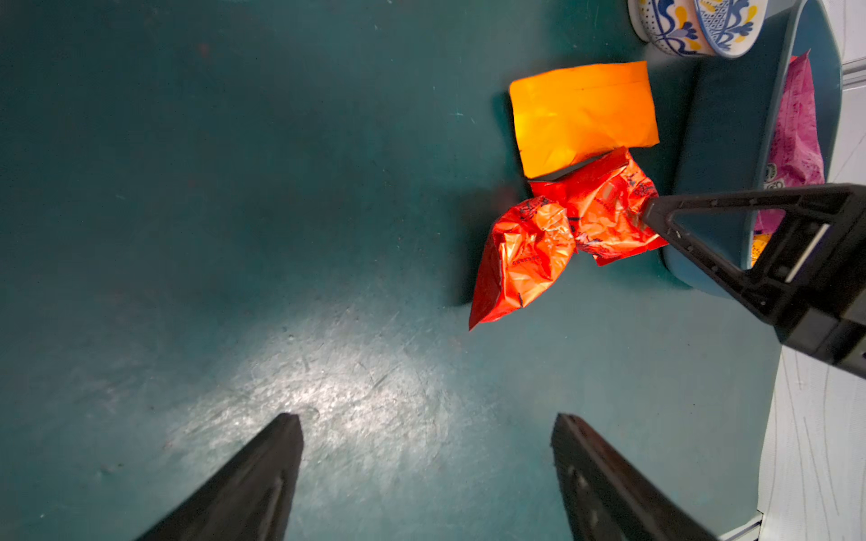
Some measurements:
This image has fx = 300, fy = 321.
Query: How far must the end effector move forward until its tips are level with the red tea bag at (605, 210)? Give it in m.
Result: 0.113 m
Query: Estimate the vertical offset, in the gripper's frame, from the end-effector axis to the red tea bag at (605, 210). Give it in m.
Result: 0.033 m up
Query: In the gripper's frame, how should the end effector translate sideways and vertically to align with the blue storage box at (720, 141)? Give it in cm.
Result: 24.0 cm to the right and 6.1 cm up
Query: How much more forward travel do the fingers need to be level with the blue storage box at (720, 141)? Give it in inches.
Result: 8.0 in
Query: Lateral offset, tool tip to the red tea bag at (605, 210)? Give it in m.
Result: 0.104 m to the right
